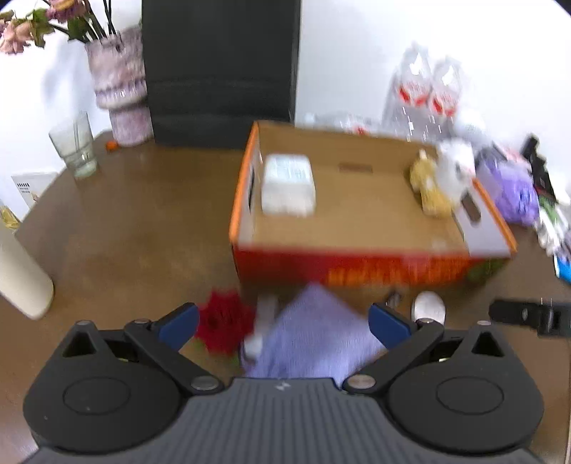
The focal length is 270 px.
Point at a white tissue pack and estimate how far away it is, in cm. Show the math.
Pixel: (288, 186)
Opposite edges: (262, 184), (315, 186)
Apparent size = sqrt((315 - 262)^2 + (186 - 184)^2) = 53 px
True size ≈ 6.3 cm
Distance = focal length * true size / apparent size = 270 * 6.3 / 53 = 32.1 cm
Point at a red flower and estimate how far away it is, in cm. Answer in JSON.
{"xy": [223, 321], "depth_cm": 20.6}
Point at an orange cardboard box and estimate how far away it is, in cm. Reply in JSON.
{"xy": [357, 264], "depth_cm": 22.9}
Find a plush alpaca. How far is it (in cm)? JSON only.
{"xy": [443, 178], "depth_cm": 29.7}
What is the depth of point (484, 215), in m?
0.284
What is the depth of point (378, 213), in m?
0.343
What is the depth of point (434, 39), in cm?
31.6
